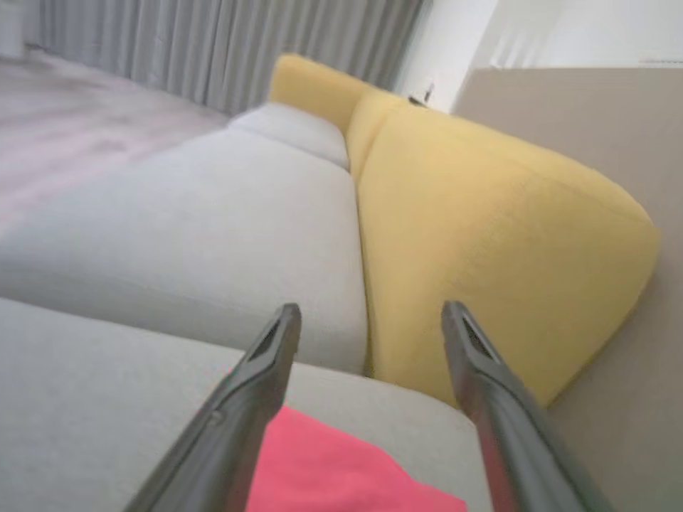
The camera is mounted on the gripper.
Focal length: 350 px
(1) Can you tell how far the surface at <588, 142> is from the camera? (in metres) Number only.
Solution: 0.717
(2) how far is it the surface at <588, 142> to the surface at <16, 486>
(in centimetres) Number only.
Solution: 96.5
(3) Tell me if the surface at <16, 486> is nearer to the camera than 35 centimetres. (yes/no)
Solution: yes
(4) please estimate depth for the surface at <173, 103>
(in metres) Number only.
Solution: 2.999
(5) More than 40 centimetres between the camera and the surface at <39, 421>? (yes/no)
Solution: no
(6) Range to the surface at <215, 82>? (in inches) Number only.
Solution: 128.1
